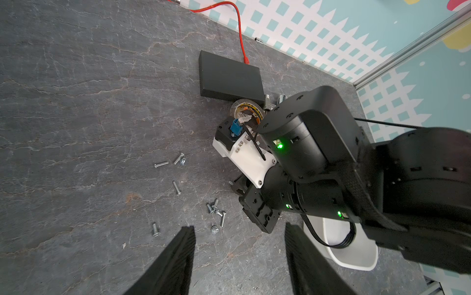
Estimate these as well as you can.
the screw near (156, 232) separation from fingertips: 19.8 centimeters
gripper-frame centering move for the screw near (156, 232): 11.8 centimeters left; 12.8 centimeters down
